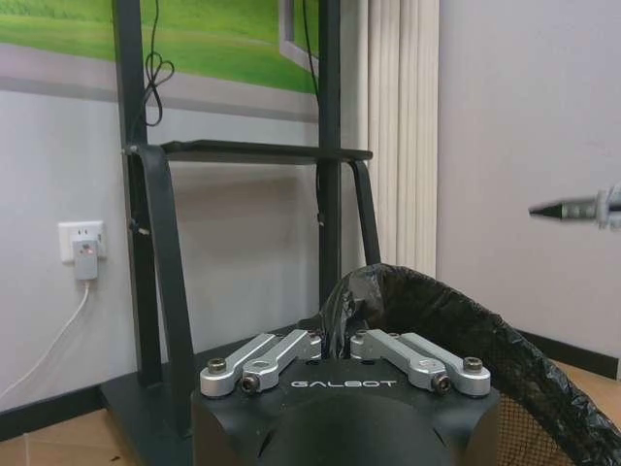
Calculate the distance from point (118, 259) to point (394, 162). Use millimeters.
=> 825
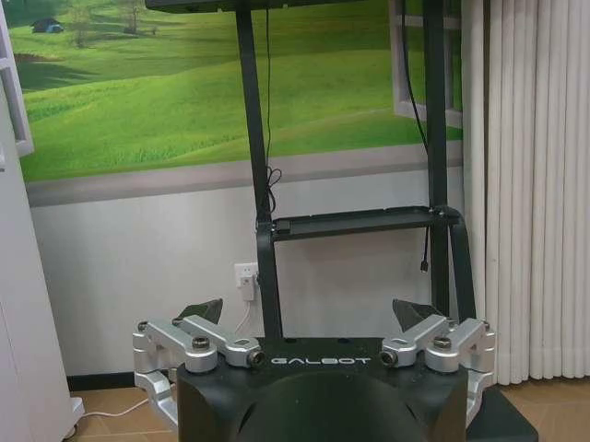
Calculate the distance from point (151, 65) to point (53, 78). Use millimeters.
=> 316
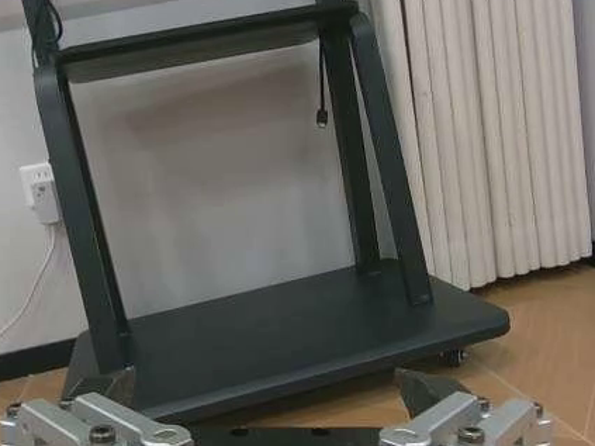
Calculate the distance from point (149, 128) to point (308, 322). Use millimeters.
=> 514
